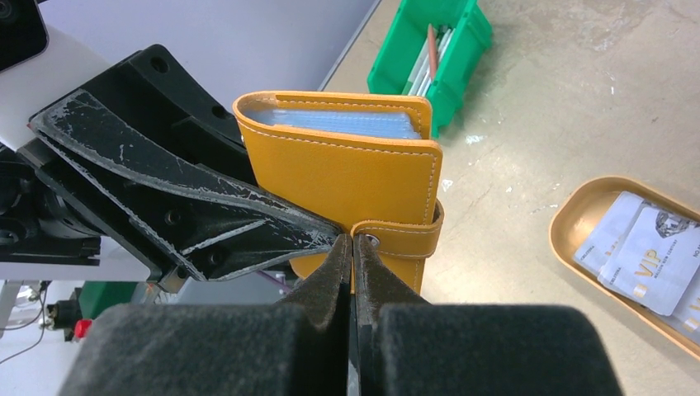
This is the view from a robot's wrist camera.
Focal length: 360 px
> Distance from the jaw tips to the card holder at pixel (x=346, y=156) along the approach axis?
~0.3 in.
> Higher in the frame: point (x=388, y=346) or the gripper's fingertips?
The gripper's fingertips.
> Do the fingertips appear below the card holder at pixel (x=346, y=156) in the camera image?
Yes.
